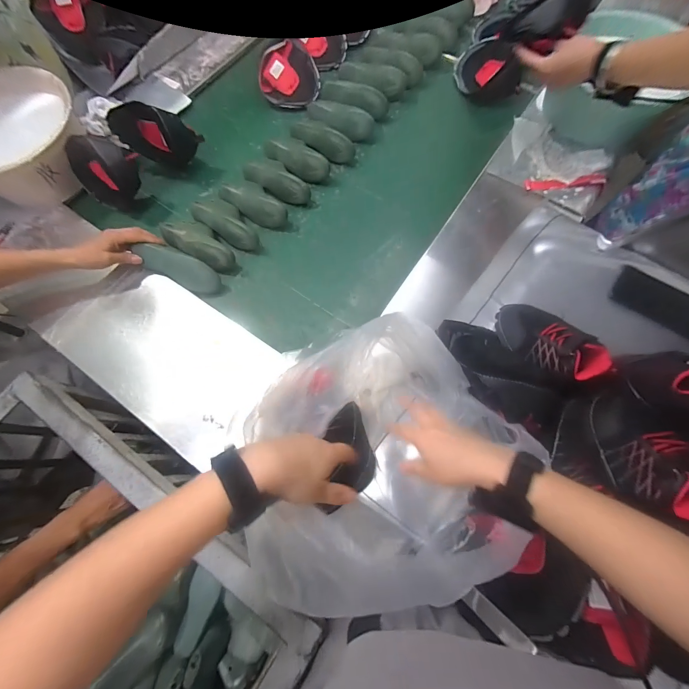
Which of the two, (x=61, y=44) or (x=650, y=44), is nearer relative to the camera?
(x=650, y=44)

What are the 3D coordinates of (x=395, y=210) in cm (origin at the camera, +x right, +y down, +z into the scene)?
(11.8, -31.2, 74.0)

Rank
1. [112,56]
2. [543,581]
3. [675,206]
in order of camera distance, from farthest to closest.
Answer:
[112,56] > [675,206] > [543,581]

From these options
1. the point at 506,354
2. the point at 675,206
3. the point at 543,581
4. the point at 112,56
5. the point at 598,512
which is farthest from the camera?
the point at 112,56

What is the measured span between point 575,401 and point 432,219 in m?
0.456

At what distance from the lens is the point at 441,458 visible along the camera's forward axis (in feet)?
1.134

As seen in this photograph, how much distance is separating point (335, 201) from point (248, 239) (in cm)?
23.0

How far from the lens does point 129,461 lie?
0.477 meters

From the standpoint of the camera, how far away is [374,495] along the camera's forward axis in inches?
19.77

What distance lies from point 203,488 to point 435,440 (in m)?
0.241

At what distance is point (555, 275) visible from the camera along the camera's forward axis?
64.5 centimetres

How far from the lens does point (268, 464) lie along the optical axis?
0.879ft

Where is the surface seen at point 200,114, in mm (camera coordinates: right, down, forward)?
(-388, -620, 861)

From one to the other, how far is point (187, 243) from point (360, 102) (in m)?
0.565

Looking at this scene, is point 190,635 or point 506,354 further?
point 190,635

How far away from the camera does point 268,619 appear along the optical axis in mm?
404

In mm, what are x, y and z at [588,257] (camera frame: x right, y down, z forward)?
(493, -176, 644)

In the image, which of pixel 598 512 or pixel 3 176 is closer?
pixel 598 512

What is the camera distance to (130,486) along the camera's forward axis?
18.34 inches

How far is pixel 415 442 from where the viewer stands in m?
0.370

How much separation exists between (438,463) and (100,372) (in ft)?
2.076

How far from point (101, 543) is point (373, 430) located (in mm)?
390

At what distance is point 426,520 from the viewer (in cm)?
47.2
